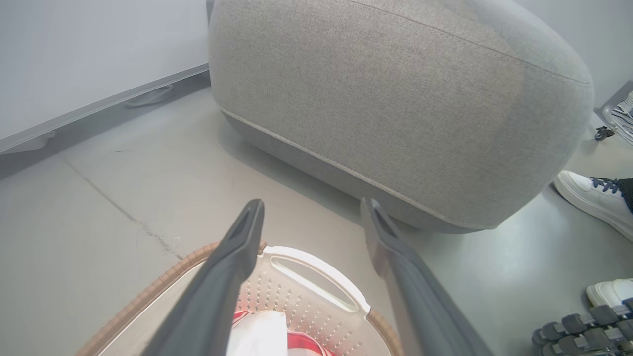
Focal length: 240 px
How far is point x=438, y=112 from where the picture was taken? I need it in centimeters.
About 28.1 cm
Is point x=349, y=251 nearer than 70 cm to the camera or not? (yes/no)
Yes
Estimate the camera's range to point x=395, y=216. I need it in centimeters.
About 42.0 cm
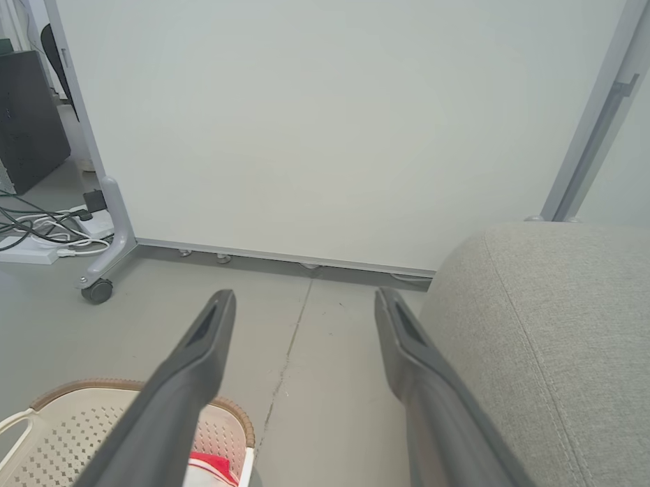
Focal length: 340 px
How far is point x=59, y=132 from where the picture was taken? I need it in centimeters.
About 159.4 cm
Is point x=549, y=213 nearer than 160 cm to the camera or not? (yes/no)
Yes
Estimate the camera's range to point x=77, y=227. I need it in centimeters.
About 102.9 cm
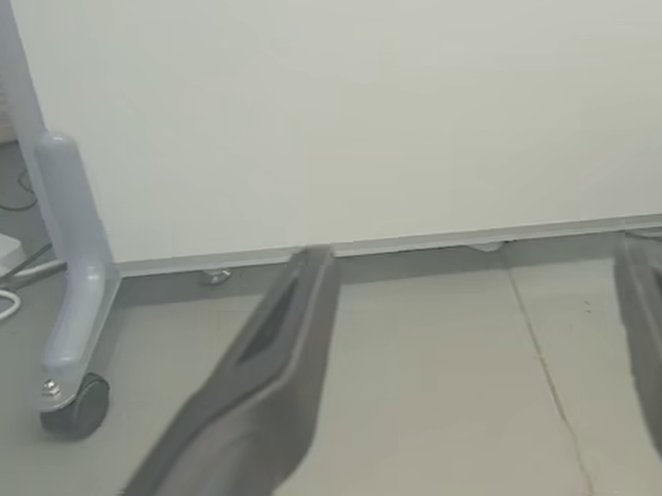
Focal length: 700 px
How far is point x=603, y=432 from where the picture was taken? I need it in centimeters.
About 67.1 cm
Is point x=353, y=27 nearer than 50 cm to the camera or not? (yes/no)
No
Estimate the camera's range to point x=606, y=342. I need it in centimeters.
About 77.5 cm
